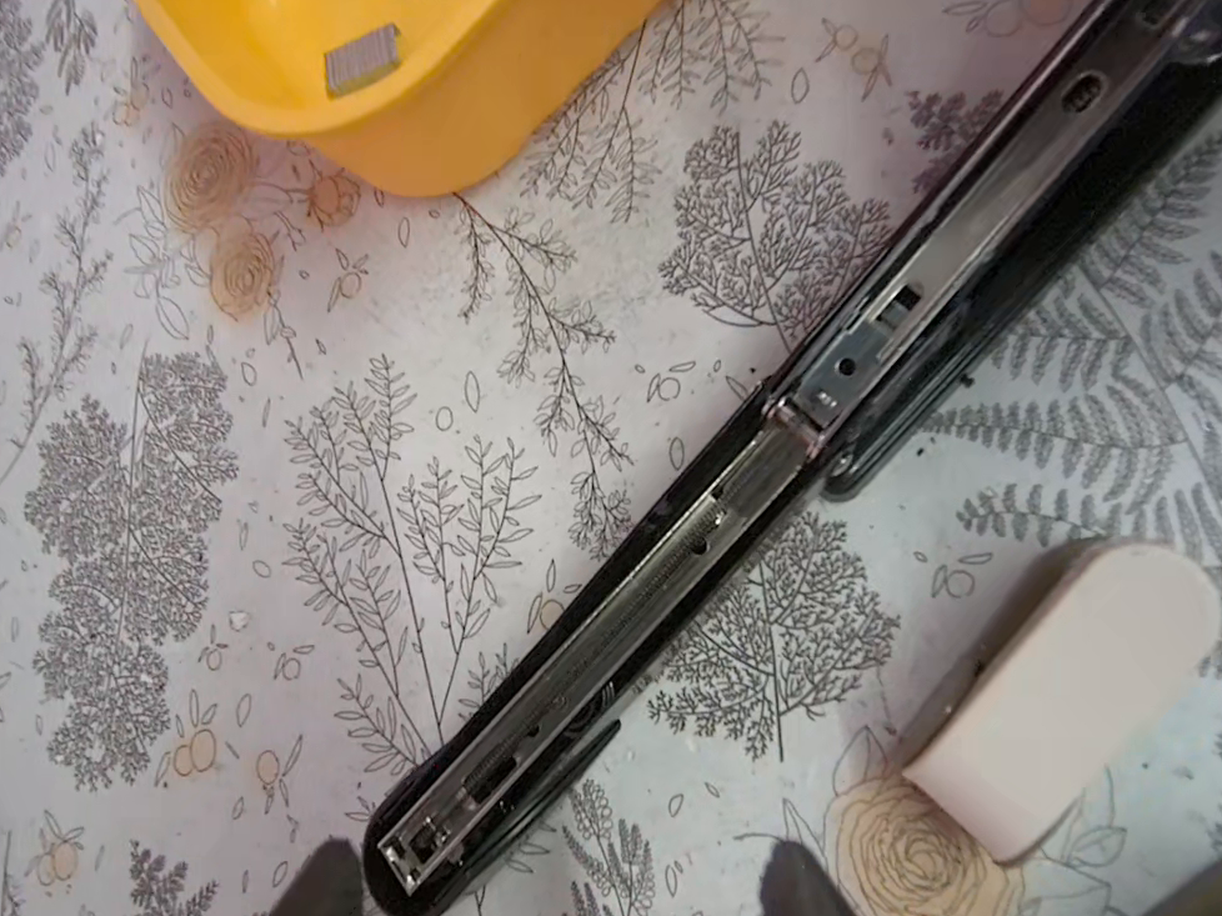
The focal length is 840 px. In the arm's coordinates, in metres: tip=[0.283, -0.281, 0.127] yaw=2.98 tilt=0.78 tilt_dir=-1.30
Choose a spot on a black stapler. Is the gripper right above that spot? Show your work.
Black stapler: at (896, 319)
Spot straight below the gripper: (751, 738)
Offset right in the image ≈ 0.042 m
Offset up in the image ≈ 0.086 m
Image right, in the arm's axes = (cos(yaw), sin(yaw)) = (cos(2.98), sin(2.98)) = (-0.987, 0.161)
Image up, in the arm's axes = (-sin(yaw), cos(yaw)) = (-0.161, -0.987)
Move = offset right · image right + offset up · image up = 0.042 · (-0.987, 0.161) + 0.086 · (-0.161, -0.987) = (-0.055, -0.078) m
Target = tip + move = (0.283, -0.281) + (-0.055, -0.078) = (0.228, -0.359) m
Length of the move = √((-0.055)² + (-0.078)²) = 0.095 m
Lined up (within 0.02 m)? 0.095 ≥ 0.02, so no
